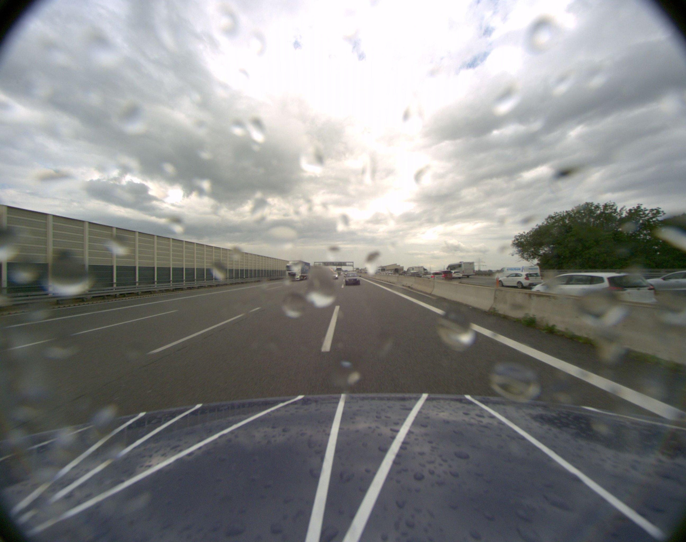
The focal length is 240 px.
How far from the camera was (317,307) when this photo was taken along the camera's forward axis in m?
11.0

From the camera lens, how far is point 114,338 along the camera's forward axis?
6.79 m

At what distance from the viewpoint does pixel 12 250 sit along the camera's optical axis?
1310cm

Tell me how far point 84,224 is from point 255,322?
1779cm

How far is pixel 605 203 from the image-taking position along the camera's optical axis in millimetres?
59007

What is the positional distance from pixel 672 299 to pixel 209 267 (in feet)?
123

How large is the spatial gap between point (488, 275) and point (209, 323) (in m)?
53.5

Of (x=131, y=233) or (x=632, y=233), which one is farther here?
(x=632, y=233)

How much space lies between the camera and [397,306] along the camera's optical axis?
10486mm

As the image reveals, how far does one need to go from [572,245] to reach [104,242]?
259ft

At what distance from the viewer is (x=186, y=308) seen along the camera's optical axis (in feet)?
39.8

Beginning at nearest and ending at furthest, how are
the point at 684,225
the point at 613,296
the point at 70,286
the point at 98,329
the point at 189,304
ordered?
the point at 98,329 < the point at 613,296 < the point at 189,304 < the point at 70,286 < the point at 684,225

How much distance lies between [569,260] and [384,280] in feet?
171

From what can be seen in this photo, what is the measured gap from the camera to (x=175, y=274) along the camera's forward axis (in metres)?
25.4

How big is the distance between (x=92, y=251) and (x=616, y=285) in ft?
97.0

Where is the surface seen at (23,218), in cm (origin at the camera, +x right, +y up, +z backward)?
(-1804, 311, -1353)

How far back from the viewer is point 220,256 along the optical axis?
34540 mm

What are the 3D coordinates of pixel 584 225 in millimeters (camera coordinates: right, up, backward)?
(56911, 11543, -57134)

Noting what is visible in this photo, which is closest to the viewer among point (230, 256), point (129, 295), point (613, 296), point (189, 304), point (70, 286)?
point (613, 296)

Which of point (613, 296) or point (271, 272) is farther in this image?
point (271, 272)

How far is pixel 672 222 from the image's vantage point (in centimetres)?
5577

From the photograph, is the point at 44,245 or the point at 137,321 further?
the point at 44,245

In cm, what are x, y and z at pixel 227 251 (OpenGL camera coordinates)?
(-1770, 334, -3652)
